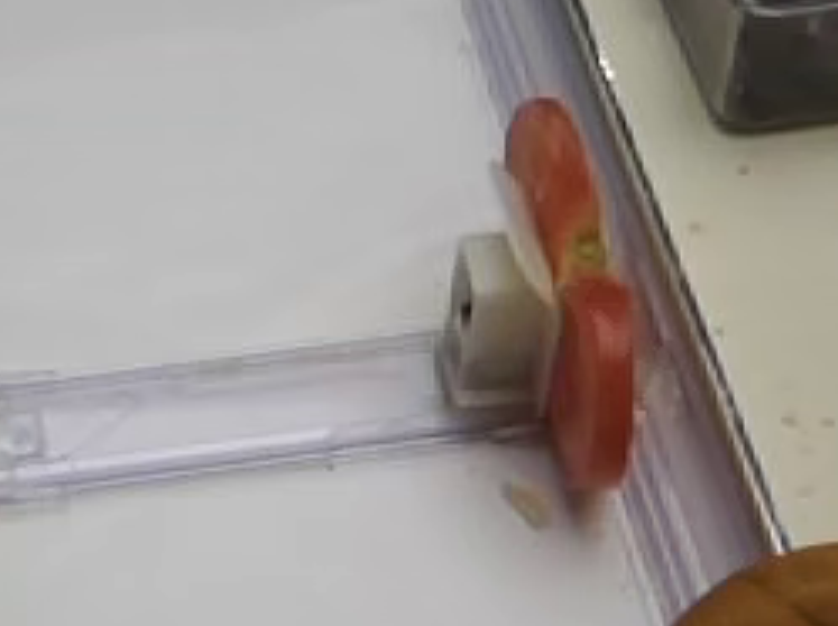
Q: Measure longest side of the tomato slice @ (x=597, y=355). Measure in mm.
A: About 46 mm
